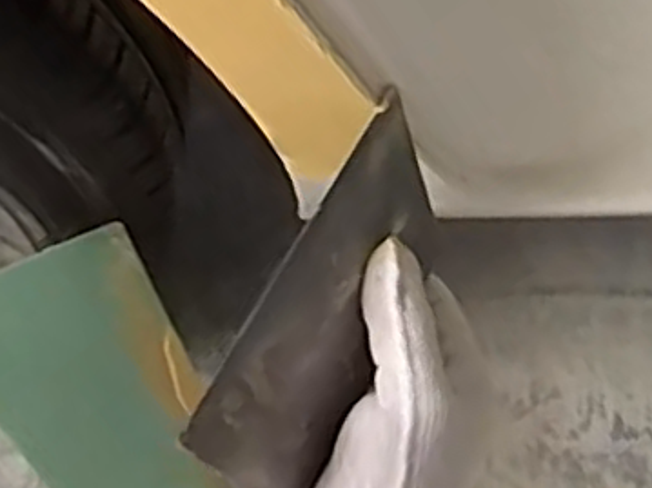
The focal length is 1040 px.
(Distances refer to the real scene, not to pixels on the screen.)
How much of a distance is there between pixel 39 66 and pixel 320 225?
5.01 inches

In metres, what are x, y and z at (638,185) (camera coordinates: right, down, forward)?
(0.157, -0.029, 0.514)

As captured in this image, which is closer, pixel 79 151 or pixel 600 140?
pixel 79 151

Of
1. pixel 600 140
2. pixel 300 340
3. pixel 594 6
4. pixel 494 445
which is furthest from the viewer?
pixel 494 445

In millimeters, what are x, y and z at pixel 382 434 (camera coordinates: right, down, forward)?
(20, 66, 362)

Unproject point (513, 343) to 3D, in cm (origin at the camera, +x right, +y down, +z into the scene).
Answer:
(14.0, 7.5, 77.3)

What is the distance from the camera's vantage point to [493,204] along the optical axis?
1.678 feet

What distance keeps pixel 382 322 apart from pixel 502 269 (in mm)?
421

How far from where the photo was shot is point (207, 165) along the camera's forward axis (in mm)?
862

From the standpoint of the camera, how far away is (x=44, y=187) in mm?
456

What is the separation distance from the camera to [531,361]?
30.20 inches

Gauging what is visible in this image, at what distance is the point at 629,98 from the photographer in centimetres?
48.2

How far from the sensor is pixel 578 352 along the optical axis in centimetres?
77.2

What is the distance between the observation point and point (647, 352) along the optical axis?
0.772 meters

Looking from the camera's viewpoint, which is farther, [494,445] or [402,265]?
[494,445]

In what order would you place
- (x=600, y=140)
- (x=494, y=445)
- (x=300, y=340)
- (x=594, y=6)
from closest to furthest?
(x=300, y=340)
(x=594, y=6)
(x=600, y=140)
(x=494, y=445)

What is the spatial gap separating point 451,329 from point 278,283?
0.271ft

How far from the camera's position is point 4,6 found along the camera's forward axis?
38.1 cm

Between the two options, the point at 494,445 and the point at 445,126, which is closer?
the point at 445,126

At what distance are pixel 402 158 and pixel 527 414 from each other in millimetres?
416

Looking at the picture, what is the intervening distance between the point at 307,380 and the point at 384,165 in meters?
0.082

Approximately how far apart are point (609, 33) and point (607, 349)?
373mm

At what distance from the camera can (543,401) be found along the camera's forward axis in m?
0.755
